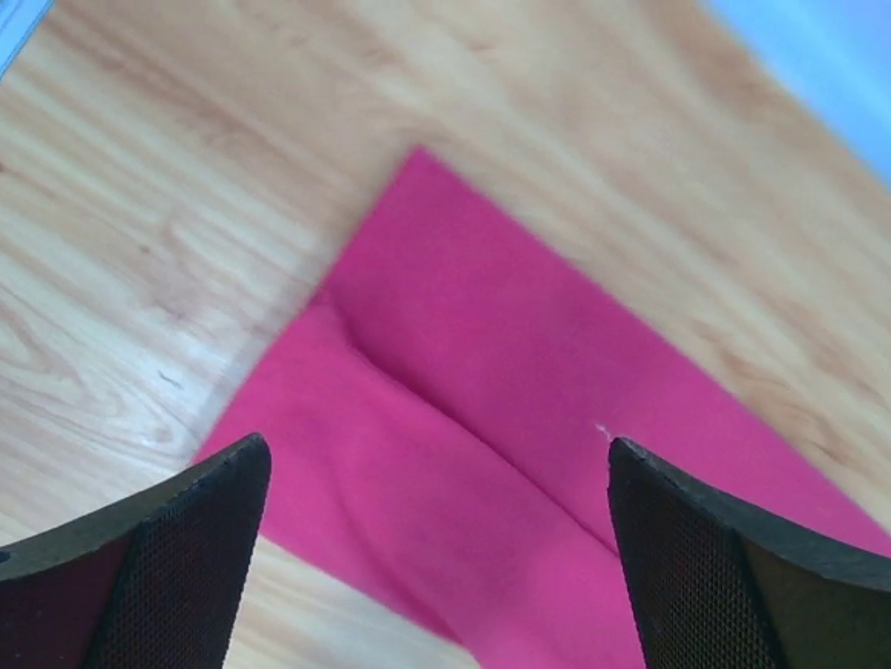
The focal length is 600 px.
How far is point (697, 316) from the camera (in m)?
0.33
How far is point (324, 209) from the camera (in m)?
0.28
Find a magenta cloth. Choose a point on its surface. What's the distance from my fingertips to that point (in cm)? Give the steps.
Where the fingertips would meet: at (436, 455), depth ≈ 14.9 cm
Magenta cloth: at (439, 405), depth ≈ 30.2 cm
Forward = object depth - fingertip depth = 30.2 - 14.9 = 15.3 cm
Right of the fingertips ≈ 0.0 cm
Down from the fingertips ≈ -0.4 cm
Total distance = √(forward² + right² + down²) = √(15.3² + 0.0² + (-0.4)²) = 15.3 cm
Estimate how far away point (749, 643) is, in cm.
8.0
